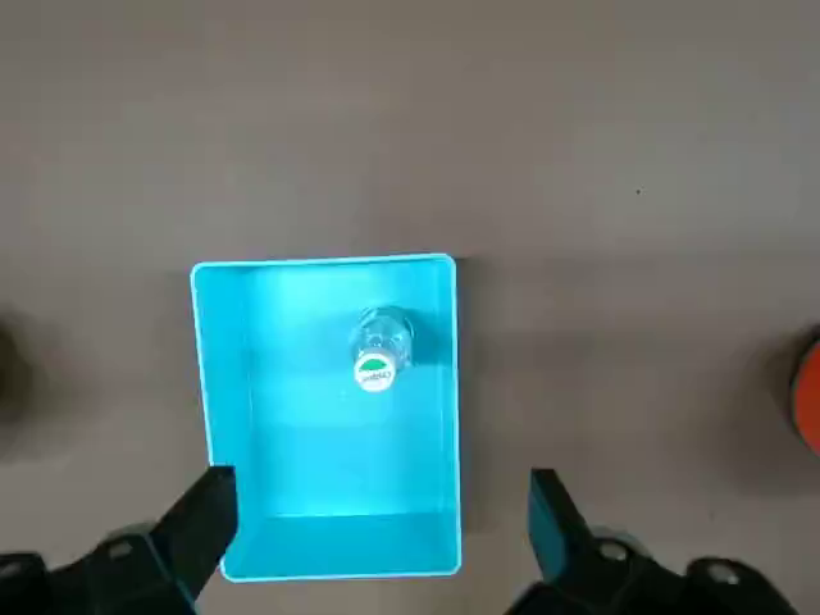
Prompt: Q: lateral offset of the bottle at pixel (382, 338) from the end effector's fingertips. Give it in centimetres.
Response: 2.3 cm to the left

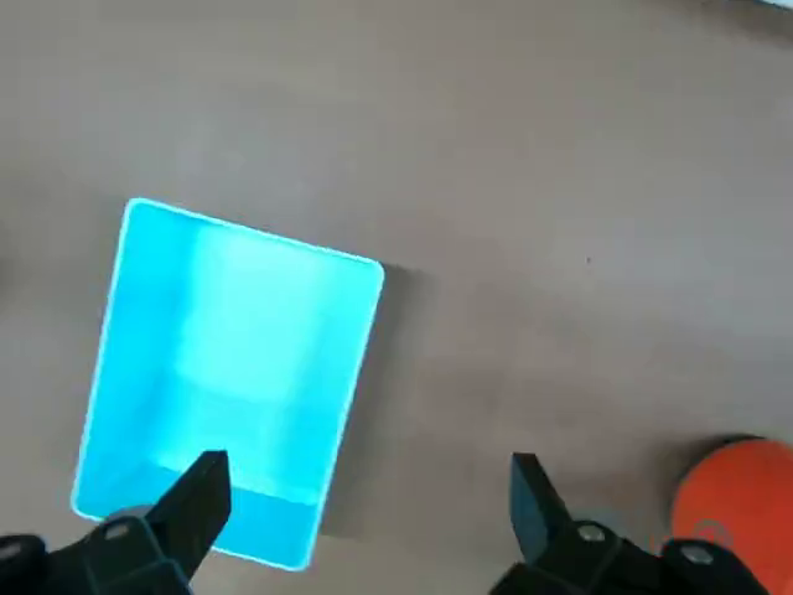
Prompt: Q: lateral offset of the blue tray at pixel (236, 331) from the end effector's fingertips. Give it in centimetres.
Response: 18.2 cm to the left

